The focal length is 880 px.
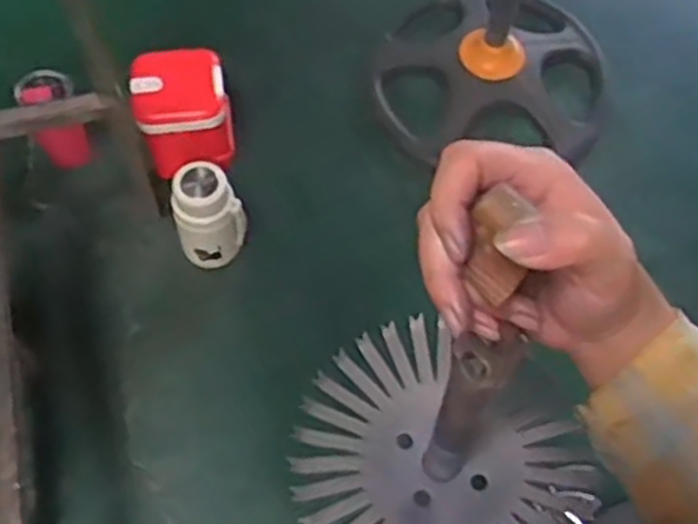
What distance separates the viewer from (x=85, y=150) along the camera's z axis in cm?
163.3

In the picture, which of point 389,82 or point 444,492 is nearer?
point 444,492

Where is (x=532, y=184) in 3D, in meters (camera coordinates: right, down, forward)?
(0.072, -0.030, 0.339)

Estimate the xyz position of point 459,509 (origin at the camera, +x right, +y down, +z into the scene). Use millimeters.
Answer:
(77, 171, 607)

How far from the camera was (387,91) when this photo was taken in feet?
5.542

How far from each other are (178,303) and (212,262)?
8.9 centimetres

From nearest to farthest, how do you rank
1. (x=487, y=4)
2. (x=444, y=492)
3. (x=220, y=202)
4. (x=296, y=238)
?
(x=444, y=492)
(x=220, y=202)
(x=296, y=238)
(x=487, y=4)

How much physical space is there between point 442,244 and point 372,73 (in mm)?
1399

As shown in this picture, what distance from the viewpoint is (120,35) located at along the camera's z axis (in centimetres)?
161.1

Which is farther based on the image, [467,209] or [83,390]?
[83,390]

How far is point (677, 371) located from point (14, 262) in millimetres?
1393

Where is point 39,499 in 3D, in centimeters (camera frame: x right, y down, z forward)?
(-46.5, 35.8, 134.9)

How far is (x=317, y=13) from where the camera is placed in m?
1.692

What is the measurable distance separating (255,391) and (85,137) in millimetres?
578

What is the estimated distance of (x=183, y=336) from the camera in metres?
1.482

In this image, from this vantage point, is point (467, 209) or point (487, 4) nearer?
point (467, 209)

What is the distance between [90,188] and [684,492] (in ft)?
4.647

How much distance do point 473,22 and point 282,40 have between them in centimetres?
40.8

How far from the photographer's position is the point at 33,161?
164.3cm

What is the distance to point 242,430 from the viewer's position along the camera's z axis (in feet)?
4.650

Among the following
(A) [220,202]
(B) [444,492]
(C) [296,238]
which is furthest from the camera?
(C) [296,238]

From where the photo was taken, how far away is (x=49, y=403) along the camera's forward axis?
1.426 meters

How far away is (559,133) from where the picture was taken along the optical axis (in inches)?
66.38
